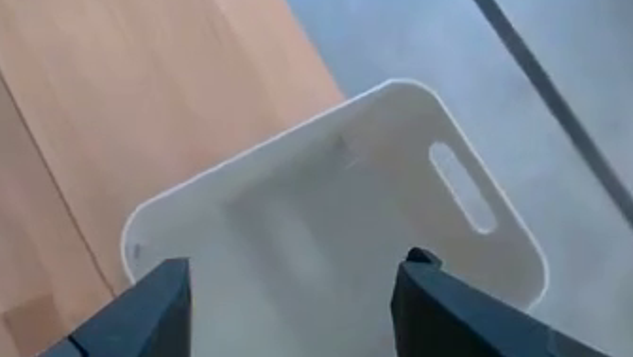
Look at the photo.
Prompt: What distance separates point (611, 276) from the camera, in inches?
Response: 79.7 inches

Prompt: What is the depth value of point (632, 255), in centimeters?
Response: 208.7 centimeters

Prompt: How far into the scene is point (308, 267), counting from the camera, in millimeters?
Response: 356 millimeters

